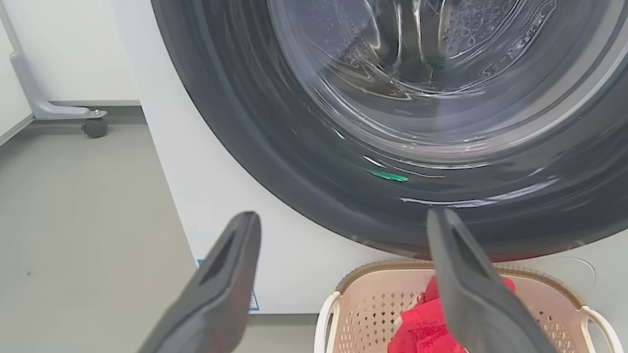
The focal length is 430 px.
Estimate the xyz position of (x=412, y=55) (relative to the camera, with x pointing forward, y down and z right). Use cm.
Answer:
(41.6, -11.9, 9.7)

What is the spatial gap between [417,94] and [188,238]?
346 mm

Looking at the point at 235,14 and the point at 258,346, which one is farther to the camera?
the point at 258,346

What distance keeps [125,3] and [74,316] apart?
0.382 m

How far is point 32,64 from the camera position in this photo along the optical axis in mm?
1098

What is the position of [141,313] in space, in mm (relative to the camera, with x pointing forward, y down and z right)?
(552, 174, -218)

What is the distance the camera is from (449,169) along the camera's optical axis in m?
0.406

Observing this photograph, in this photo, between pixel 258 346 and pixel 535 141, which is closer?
pixel 535 141

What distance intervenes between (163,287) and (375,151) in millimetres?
363

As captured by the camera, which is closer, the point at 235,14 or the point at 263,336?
the point at 235,14

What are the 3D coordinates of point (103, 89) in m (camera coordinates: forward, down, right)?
(1.114, -0.223, -0.535)

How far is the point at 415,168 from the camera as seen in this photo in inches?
16.39

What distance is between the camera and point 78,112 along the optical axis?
1.107 m

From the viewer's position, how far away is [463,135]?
0.417 meters

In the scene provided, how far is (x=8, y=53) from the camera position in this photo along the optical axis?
3.480 feet

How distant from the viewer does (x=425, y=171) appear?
0.414 metres

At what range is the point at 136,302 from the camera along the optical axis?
1.847 ft

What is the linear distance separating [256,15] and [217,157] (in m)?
0.170

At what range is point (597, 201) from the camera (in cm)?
34.5

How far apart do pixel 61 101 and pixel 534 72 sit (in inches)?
45.65

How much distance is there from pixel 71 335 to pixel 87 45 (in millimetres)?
778
